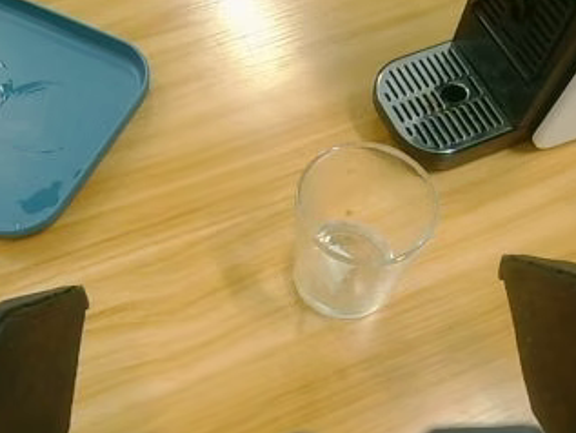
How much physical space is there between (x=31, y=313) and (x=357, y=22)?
410 millimetres

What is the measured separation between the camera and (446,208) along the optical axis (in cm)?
37.6

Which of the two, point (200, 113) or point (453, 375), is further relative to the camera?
point (200, 113)

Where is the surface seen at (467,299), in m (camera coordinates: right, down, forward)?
(0.115, 0.052, 0.341)

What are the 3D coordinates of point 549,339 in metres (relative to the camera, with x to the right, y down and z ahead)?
(0.049, 0.023, 0.099)

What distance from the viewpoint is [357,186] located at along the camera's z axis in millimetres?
336

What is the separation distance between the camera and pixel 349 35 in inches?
17.74

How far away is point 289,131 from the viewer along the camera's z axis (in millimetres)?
401

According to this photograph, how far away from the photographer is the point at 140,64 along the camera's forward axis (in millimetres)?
413

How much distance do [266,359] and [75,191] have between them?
6.56 inches

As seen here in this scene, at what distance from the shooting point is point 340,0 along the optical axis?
46.9cm

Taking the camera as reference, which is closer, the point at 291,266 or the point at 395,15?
the point at 291,266

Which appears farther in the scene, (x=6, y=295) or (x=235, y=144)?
(x=235, y=144)

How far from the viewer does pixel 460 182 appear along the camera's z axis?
1.269ft

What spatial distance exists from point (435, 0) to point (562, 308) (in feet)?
1.40

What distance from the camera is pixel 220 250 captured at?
350mm

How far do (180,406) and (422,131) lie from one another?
0.23 m

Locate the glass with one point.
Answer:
(364, 231)
